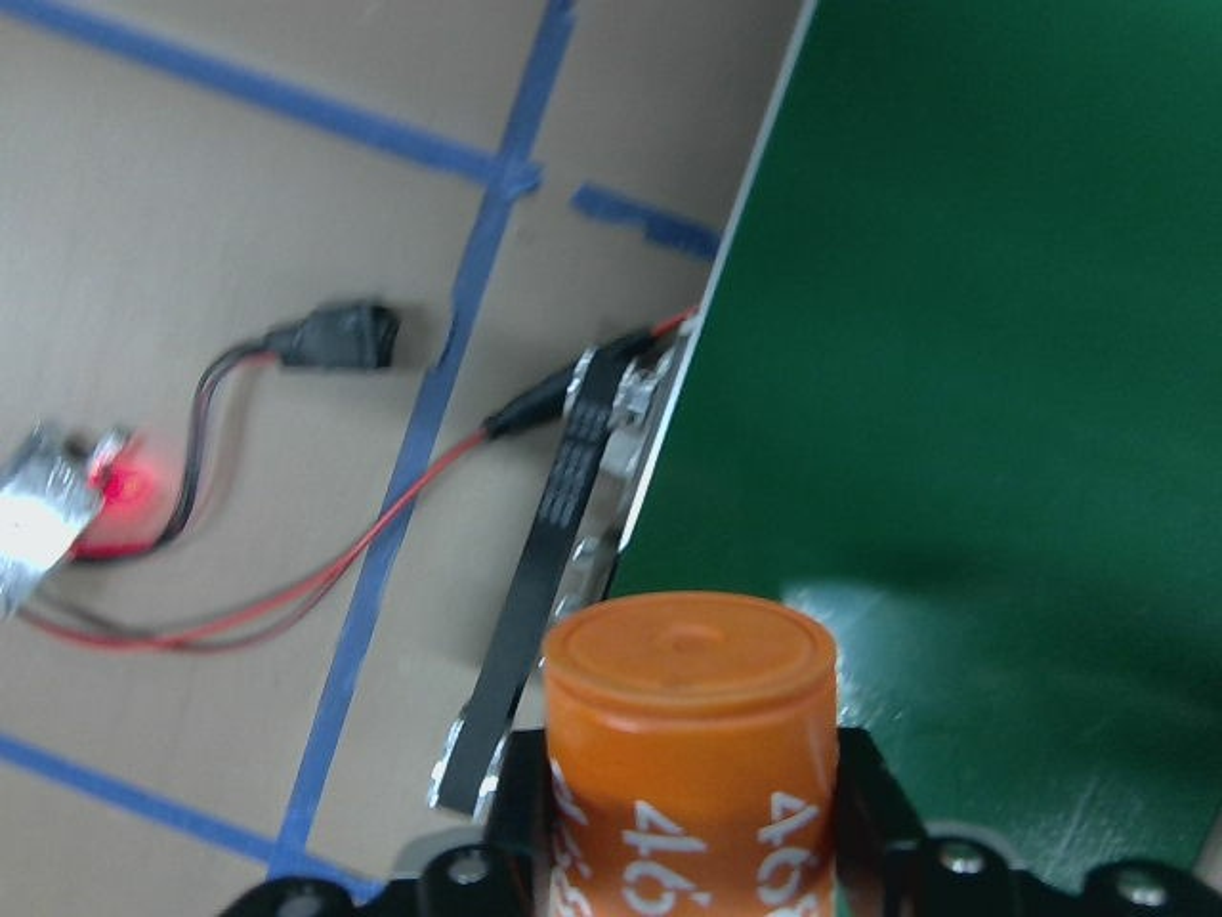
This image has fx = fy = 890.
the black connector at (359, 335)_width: 0.019 m
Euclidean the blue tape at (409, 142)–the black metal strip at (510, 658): 0.161 m
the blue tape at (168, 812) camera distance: 0.310 m
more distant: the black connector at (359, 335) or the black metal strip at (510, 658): The black connector
